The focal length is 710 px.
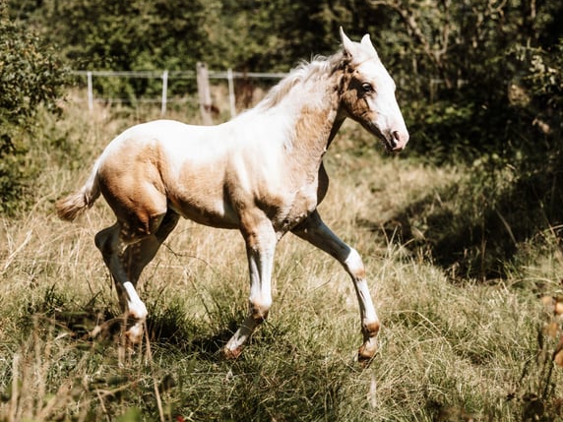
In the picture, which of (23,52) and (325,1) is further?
(325,1)

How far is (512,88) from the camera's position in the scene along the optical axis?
13.1 meters

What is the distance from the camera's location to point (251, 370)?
4.29m

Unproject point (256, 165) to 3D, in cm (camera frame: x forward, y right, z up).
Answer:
(416, -15, 27)

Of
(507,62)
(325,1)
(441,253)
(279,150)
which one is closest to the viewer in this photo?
(279,150)

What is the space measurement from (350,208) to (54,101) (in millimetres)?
3728

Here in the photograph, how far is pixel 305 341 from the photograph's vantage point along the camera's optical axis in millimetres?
4692

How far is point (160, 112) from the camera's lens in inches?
504

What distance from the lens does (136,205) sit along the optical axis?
436 centimetres

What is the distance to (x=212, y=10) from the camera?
2311 cm

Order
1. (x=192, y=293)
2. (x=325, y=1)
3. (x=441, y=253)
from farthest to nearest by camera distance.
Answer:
(x=325, y=1), (x=441, y=253), (x=192, y=293)

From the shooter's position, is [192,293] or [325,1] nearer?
[192,293]

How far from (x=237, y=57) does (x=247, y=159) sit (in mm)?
18626

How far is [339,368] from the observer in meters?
4.33

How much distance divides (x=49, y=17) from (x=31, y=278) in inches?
693

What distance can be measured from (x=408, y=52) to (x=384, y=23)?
4.26m

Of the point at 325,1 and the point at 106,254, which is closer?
the point at 106,254

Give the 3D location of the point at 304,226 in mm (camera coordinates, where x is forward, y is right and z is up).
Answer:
(4460, 145, -99)

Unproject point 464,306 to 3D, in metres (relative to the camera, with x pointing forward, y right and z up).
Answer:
(5.61, 1.44, -0.75)

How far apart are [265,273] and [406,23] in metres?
12.0

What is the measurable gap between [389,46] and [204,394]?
14.5 m

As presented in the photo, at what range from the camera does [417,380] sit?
4.35 meters

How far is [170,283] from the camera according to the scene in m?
5.67
